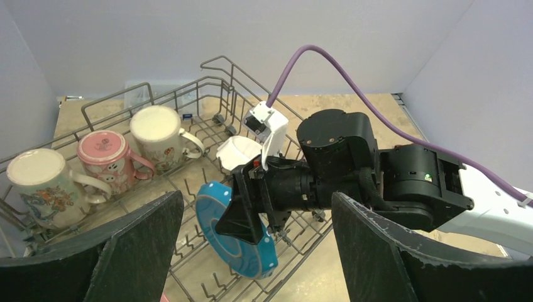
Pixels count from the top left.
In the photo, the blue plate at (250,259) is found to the left of the gripper.
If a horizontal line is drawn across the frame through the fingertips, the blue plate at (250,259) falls below it.
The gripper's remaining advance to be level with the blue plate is 84 millimetres.
